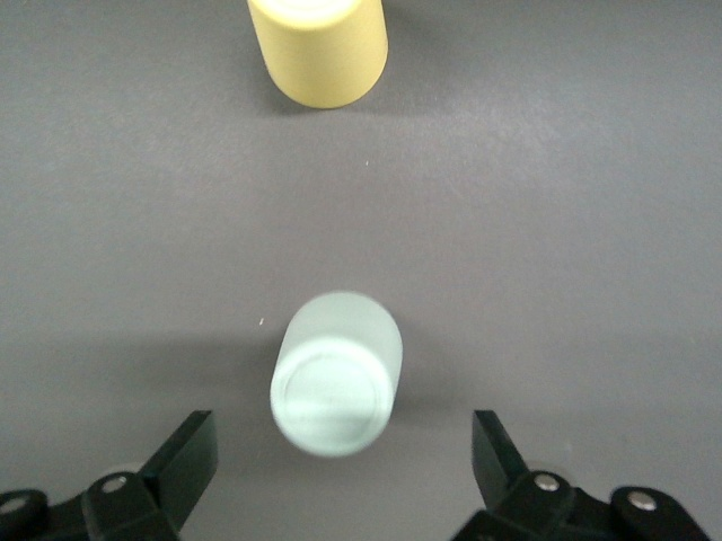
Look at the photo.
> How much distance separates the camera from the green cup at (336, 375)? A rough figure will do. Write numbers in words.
eighteen centimetres
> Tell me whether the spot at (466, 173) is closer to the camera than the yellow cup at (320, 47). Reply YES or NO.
NO
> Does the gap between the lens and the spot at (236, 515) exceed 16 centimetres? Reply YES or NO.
YES
